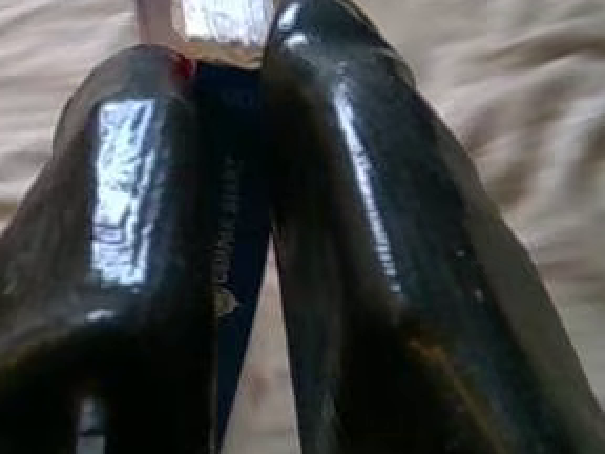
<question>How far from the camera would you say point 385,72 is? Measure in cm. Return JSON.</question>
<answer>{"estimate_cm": 7.7}</answer>
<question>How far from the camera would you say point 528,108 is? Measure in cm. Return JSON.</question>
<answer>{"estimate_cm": 41.6}</answer>
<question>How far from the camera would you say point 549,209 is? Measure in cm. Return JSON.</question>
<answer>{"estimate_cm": 38.2}</answer>
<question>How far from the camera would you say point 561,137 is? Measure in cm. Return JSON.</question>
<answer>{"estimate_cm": 40.3}</answer>
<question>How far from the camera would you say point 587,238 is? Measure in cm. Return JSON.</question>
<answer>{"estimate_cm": 37.1}</answer>
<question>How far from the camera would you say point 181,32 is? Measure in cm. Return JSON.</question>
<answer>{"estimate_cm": 9.2}</answer>
